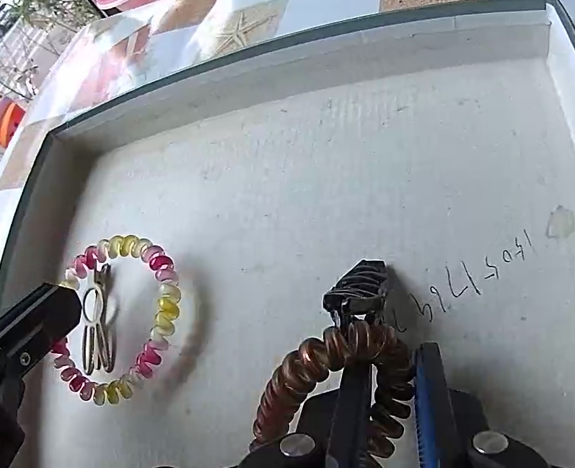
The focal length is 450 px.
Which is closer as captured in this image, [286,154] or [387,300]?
[387,300]

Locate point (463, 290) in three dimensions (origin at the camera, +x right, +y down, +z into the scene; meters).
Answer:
(0.058, 0.019, 0.137)

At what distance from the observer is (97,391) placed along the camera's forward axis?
0.568 feet

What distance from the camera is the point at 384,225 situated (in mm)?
161

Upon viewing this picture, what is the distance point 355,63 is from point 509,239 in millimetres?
106

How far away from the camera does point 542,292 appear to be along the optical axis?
126mm

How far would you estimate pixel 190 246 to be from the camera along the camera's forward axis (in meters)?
0.197

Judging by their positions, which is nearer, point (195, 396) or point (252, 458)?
point (252, 458)

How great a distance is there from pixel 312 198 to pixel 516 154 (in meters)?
0.083

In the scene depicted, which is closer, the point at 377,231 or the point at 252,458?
the point at 252,458

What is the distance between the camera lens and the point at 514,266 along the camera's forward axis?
0.133 metres

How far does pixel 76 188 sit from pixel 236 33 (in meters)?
0.143

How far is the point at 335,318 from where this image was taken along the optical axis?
0.132 m

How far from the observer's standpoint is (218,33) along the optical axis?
28.4 centimetres

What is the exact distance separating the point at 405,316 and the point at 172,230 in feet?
0.386

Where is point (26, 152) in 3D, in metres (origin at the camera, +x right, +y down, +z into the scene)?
(-0.224, -0.068, 0.323)

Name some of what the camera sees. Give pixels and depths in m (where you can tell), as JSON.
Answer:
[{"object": "metal hair clip", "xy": [98, 333], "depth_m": 0.197}, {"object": "brown spiral hair tie", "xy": [293, 383]}, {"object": "shallow white tray", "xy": [329, 44], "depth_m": 0.184}]

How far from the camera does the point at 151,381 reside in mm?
176
